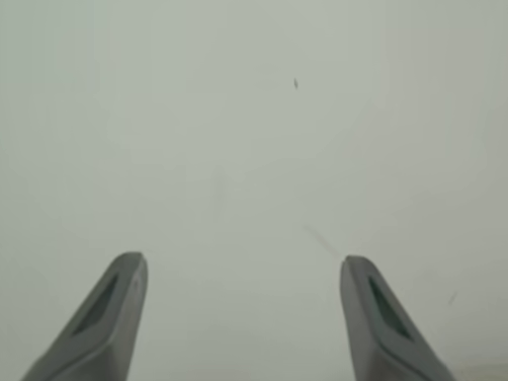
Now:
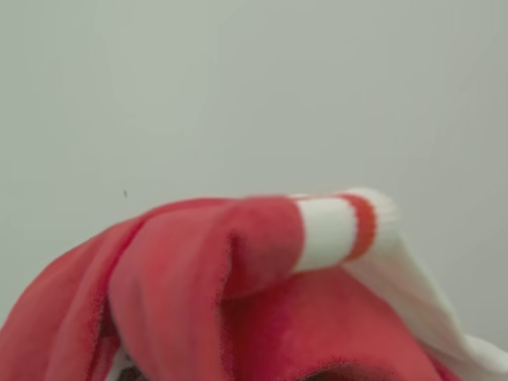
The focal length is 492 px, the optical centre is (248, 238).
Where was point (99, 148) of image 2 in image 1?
[254, 27]
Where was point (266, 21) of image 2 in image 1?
out of view
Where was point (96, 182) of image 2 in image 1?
[249, 68]
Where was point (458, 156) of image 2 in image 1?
out of view
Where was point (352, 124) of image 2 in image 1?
out of view
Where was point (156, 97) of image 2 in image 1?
out of view
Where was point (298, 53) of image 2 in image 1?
out of view
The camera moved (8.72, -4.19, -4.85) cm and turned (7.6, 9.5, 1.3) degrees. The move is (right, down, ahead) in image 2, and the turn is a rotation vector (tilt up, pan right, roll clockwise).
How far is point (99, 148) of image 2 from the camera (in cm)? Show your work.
In image 1: (254, 27)
Lens distortion: small
Corrected for the turn = (254, 27) rotated by (-7.6, -9.5, -1.3) degrees = (169, 99)
Shift in x = 169 - 99 = 70 px
Pixels from centre = 169 - 248 = -79 px
Depth = (focal length * move right - pixels from centre * move ahead) / shift = (492 * 8.72 - (-79) * (-4.85)) / 70 = (4290.24 - 383.15) / 70 = 3907.09 / 70 = 55.8 cm
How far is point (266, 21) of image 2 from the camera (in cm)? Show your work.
In image 1: out of view, so can't triangulate
Depth by eye ≈ 55.7 cm
